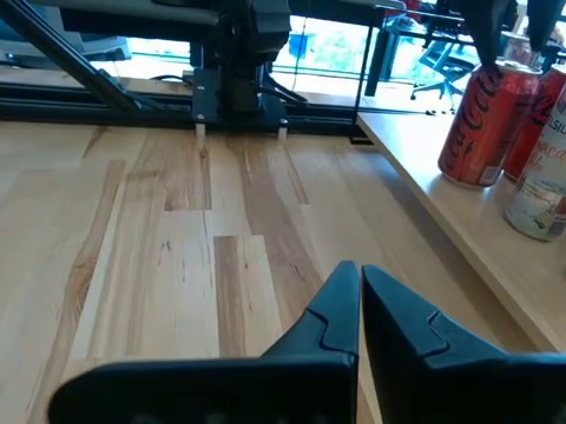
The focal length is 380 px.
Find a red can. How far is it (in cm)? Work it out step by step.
Position in the image: (501, 88)
Edges: (463, 184), (511, 62)
Size in the image = √((511 − 463)² + (184 − 62)²) = 131 px
Actual size ≈ 12.5 cm
Depth = focal length × actual size / size in the image = 380 × 12.5 / 131 = 36.3 cm
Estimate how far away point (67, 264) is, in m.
0.287
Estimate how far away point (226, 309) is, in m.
0.280
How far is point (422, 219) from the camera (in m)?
0.424
